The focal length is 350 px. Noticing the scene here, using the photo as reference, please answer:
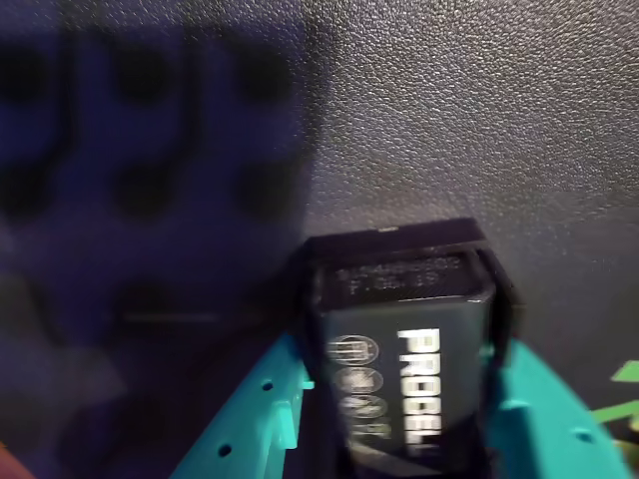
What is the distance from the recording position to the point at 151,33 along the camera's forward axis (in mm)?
82

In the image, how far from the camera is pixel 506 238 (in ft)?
0.355

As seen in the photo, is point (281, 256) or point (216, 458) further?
point (281, 256)

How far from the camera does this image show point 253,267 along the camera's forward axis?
11.4 centimetres

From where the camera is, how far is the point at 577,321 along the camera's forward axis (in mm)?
125

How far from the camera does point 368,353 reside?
89 mm

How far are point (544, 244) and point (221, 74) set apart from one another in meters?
0.108

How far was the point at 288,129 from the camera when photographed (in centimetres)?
9.4

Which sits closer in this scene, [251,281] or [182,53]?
[182,53]

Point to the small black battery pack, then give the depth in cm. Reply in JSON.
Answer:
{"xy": [399, 310], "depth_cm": 8.3}

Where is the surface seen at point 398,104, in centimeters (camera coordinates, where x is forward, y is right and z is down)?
(9.1, 2.8, -4.1)

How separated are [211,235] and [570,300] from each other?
0.124 metres

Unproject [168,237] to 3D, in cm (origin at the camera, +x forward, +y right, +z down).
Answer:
(10.8, -3.8, -0.8)

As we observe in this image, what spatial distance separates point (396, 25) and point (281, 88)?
3.1 cm

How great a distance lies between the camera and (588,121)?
0.305 feet

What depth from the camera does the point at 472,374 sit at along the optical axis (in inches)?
3.56

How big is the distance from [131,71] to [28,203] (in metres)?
0.050
